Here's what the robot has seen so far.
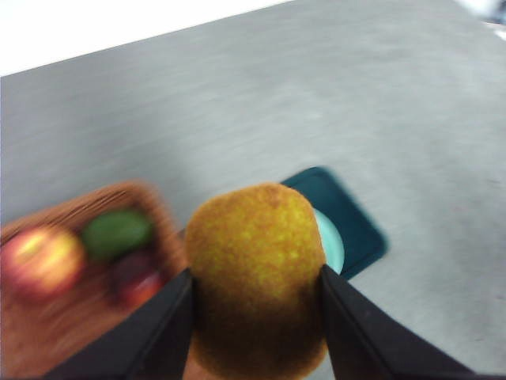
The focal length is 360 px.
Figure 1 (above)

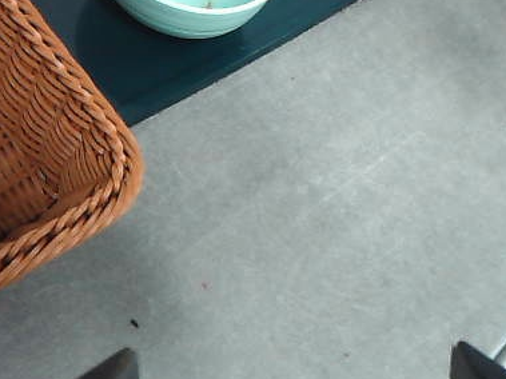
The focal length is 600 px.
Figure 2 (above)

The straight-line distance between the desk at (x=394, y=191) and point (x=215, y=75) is 14.1cm.
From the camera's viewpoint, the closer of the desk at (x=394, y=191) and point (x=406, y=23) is the desk at (x=394, y=191).
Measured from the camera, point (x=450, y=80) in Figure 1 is 70.8cm away.
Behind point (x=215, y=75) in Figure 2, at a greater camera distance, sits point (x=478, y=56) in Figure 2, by 7.9cm.
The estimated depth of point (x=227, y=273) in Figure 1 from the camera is 10.4cm.
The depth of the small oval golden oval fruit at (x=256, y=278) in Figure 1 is 10.2cm.
